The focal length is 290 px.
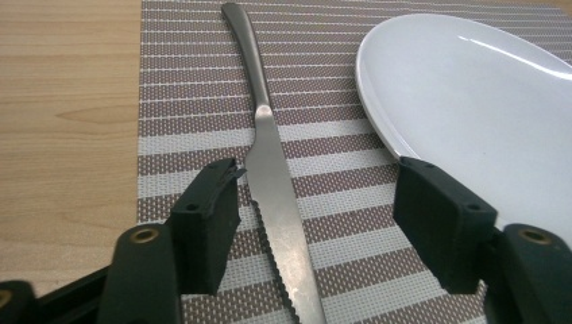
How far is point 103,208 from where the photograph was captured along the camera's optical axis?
0.398ft

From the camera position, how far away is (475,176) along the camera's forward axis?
16.5 cm

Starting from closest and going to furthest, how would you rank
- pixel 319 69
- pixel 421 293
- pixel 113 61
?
pixel 421 293
pixel 113 61
pixel 319 69

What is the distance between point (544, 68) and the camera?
0.749 feet

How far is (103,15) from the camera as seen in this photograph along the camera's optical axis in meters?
0.19

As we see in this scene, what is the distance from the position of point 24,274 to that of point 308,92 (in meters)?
0.16

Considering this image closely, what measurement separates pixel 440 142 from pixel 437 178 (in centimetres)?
10.8

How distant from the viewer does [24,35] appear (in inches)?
6.63

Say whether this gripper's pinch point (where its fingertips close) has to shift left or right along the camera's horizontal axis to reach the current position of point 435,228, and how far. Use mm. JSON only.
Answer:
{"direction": "right", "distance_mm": 29}

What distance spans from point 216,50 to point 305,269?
0.15 metres

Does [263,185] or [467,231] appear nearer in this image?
[467,231]

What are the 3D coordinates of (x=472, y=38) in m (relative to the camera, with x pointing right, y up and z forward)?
(0.150, 0.099, 0.233)

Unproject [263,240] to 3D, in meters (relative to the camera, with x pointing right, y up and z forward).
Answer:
(-0.009, -0.034, 0.125)

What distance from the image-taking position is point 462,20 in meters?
0.23

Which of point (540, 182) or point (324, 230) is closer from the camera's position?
point (324, 230)

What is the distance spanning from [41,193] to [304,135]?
0.12 m

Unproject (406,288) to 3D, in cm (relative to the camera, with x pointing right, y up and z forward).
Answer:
(5.2, -5.5, 12.5)

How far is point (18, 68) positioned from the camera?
6.08 inches

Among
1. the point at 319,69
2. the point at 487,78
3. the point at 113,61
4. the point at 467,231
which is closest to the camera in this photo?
the point at 467,231

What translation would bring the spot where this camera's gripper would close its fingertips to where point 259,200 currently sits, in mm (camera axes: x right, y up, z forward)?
(-22, -11, 19)

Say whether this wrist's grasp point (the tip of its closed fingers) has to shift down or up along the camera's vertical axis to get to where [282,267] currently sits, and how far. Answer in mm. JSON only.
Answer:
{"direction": "down", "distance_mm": 36}

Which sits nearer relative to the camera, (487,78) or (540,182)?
(540,182)

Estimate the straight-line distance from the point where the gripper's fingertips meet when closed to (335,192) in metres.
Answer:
0.04

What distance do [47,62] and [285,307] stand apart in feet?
0.59

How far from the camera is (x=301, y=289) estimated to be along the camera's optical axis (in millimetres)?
113

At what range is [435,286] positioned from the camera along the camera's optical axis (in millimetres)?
127

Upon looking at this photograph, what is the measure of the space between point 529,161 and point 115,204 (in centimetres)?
23.0
